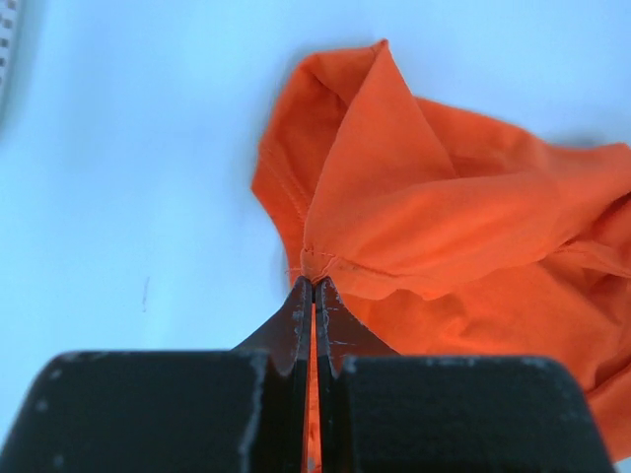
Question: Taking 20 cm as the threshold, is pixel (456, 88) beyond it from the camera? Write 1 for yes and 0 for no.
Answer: 1

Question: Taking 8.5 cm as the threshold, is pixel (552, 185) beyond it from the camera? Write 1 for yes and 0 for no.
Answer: 1

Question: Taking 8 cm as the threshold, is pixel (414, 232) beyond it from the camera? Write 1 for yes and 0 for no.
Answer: 1

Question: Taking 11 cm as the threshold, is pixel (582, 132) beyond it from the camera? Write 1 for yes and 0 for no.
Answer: 1

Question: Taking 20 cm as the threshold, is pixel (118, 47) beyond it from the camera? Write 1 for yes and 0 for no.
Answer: 1

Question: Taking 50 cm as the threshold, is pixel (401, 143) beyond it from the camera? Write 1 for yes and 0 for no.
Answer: 0

